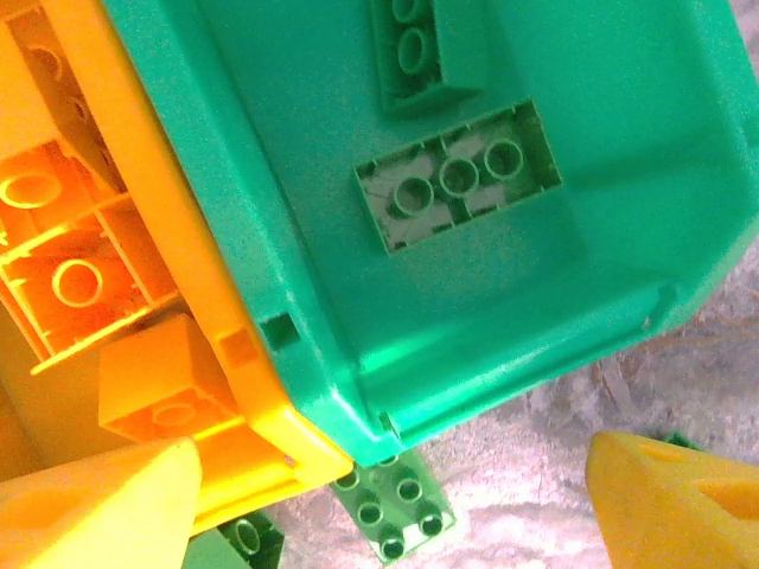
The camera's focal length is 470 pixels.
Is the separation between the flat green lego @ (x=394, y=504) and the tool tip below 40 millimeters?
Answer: No.
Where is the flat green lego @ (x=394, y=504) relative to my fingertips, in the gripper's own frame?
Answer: Right by 1 millimeter; down by 70 millimeters; forward by 47 millimeters.
